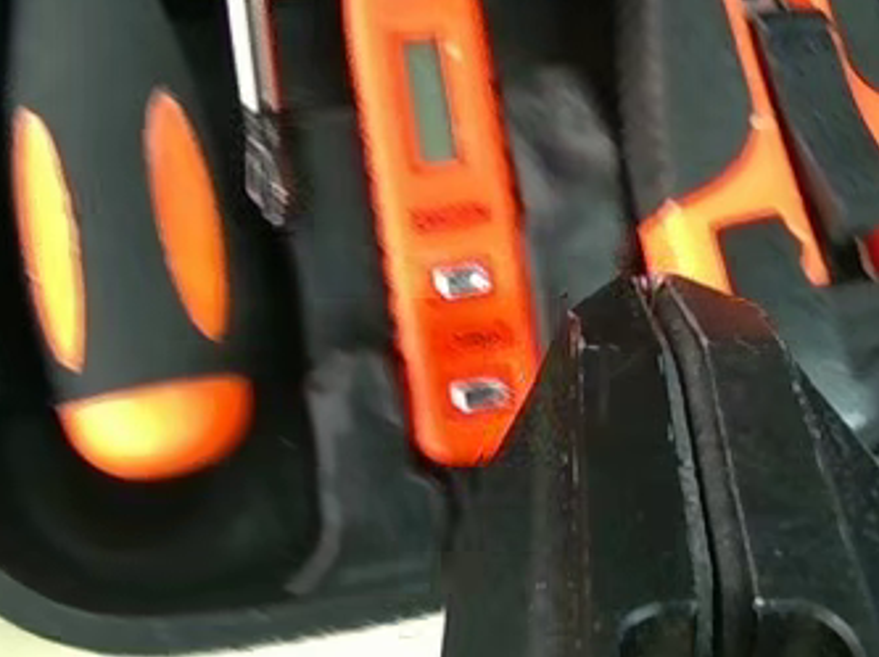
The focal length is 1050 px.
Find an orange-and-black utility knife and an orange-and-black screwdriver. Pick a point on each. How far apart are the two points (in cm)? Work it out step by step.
Orange-and-black utility knife: at (758, 135), depth: about 12.5 cm
Orange-and-black screwdriver: at (125, 222), depth: about 12.0 cm
Difference in the image plane: about 7.4 cm
Depth difference = 12.5 - 12.0 = 0.5 cm
Straight-line distance = sqrt(difference in the image plane^2 + depth difference^2) = sqrt(7.4^2 + 0.5^2) = 7.4 cm
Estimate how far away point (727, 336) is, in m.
0.08
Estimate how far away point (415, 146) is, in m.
0.13
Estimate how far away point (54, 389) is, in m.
0.12
